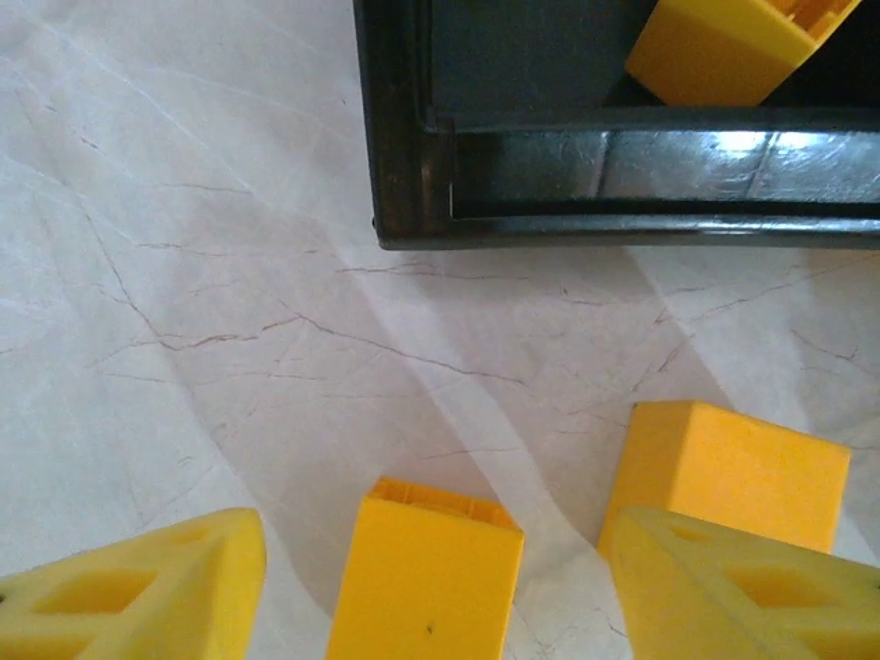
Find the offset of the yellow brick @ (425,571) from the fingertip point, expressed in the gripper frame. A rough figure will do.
0 cm to the left; 1 cm down; 0 cm forward
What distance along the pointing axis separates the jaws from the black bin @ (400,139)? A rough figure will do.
~3 cm
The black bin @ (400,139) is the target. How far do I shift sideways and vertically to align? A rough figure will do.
1 cm to the left; 6 cm up
